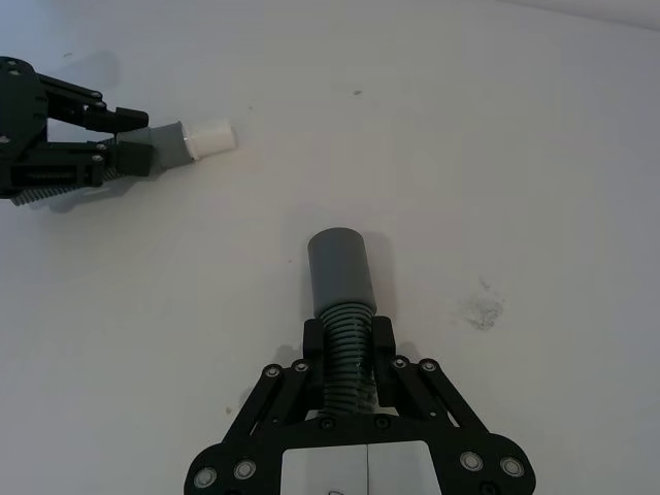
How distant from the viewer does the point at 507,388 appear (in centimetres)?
17.9

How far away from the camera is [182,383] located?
0.20 m

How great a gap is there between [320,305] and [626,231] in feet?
0.56

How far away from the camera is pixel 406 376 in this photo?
0.14 metres

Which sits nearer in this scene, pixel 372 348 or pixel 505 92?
pixel 372 348

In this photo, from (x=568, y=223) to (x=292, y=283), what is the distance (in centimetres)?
15.4

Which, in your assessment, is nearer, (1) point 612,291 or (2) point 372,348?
(2) point 372,348

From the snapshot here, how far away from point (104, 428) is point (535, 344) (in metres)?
0.21

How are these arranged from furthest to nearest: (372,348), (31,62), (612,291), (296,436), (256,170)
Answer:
(31,62)
(256,170)
(612,291)
(372,348)
(296,436)

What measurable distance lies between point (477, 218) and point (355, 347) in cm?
11.1

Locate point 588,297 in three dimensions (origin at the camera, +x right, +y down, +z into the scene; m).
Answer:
(0.128, 0.025, 0.200)

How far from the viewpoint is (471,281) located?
0.683 ft

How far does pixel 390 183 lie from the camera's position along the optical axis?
0.24m

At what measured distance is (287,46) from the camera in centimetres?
31.4

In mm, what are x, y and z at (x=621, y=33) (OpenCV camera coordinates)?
(213, -158, 296)

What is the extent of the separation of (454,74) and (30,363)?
1.025 ft

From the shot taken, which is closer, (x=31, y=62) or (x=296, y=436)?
(x=296, y=436)

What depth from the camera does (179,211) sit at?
0.799 ft

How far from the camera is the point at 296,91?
28.7 centimetres

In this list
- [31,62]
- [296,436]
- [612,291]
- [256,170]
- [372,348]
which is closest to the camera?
[296,436]

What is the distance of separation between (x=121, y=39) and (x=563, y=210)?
0.36 metres

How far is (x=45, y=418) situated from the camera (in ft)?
0.64

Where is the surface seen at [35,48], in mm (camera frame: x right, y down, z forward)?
(-247, -166, 335)
